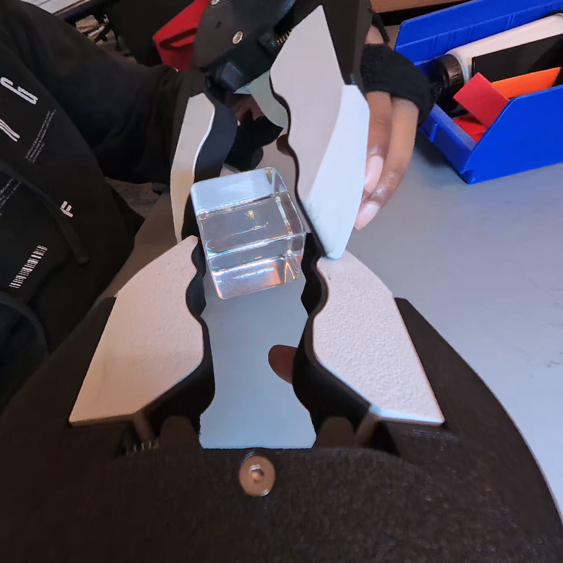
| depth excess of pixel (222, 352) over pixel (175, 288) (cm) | 18.8 |
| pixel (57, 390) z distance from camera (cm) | 6.4 |
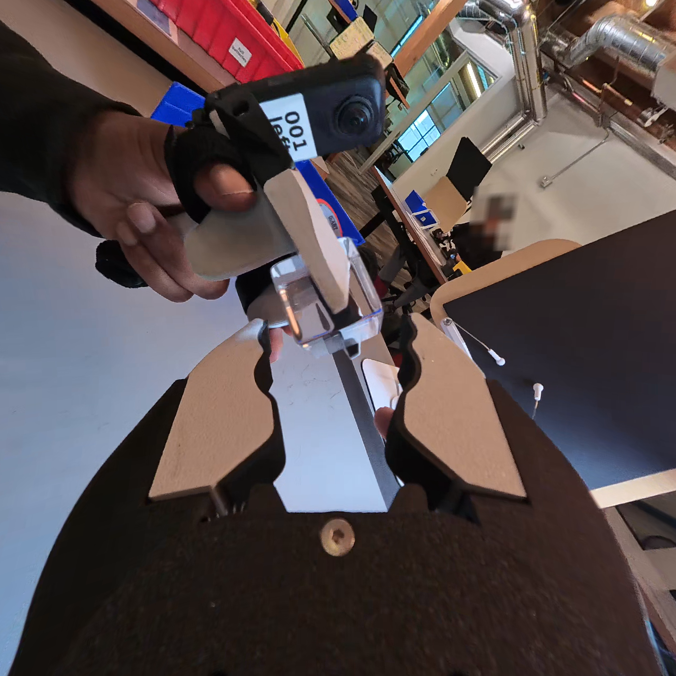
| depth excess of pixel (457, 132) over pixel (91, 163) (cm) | 428.2 |
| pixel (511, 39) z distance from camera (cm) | 333.3 |
